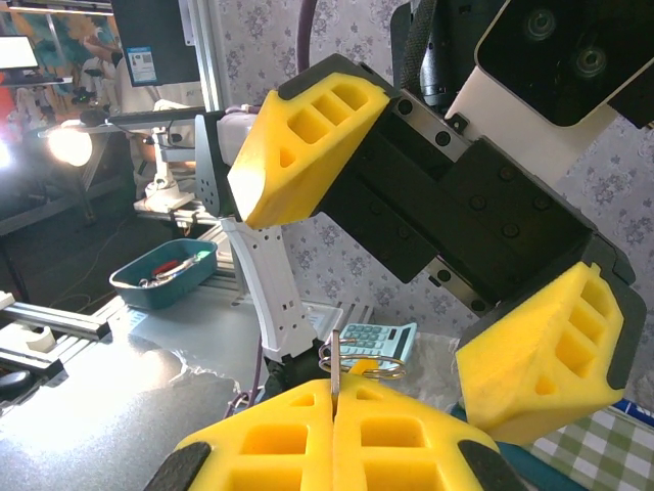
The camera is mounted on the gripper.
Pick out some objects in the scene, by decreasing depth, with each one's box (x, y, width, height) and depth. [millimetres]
- teal plastic basket: [109, 238, 109, 72]; 925 mm
- teal calculator: [340, 323, 78, 45]; 732 mm
- clear plastic bag: [385, 332, 76, 80]; 671 mm
- green checkered cloth: [525, 407, 129, 84]; 530 mm

